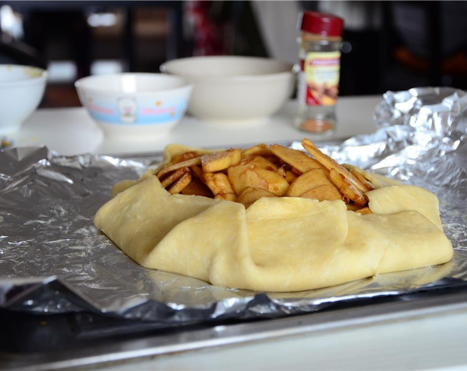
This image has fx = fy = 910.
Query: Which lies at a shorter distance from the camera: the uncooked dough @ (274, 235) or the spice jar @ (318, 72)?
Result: uncooked dough
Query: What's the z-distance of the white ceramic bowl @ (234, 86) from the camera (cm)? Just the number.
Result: 91.0
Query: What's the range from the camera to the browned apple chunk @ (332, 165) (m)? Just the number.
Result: 0.689
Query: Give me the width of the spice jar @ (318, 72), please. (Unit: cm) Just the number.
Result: 3.9
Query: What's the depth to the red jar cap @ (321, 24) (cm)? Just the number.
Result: 86.9
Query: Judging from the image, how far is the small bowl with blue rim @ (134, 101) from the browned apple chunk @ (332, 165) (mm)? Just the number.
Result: 251
